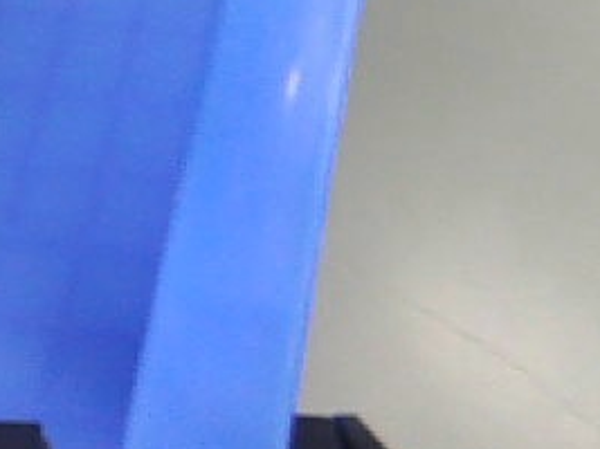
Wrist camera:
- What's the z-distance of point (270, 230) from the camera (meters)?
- 0.124 m
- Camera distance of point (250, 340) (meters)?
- 0.116 m
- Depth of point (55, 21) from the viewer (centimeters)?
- 29.7 cm
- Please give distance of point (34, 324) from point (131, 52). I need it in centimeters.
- 8.0 cm
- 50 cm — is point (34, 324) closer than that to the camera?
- yes
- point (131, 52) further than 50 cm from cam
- no
